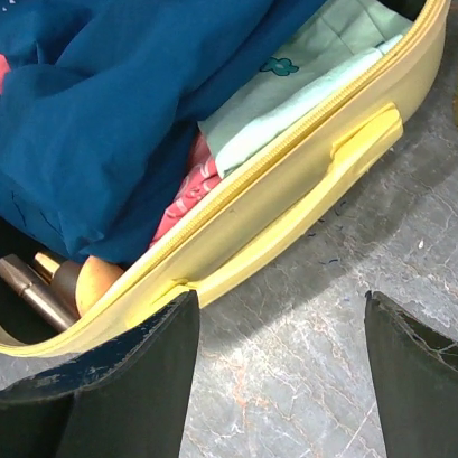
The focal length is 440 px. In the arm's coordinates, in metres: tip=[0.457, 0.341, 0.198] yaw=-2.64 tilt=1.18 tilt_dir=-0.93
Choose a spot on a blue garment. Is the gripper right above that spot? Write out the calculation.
Blue garment: at (121, 62)
Going straight down, the gripper lands at: (361, 335)
Offset right in the picture ≈ -0.091 m
Offset up in the picture ≈ 0.127 m
Picture right, in the arm's axes = (cos(yaw), sin(yaw)) = (cos(-2.64), sin(-2.64)) = (-0.877, -0.481)
Picture up, in the arm's axes = (-sin(yaw), cos(yaw)) = (0.481, -0.877)
Move = offset right * picture right + offset up * picture up = -0.091 * (-0.877, -0.481) + 0.127 * (0.481, -0.877) = (0.141, -0.068) m
New position = tip + move = (0.457, 0.341) + (0.141, -0.068) = (0.598, 0.273) m
Length of the move = sqrt(0.141^2 + (-0.068)^2) = 0.157 m
Lined up (within 0.02 m)? 0.157 >= 0.02, so no
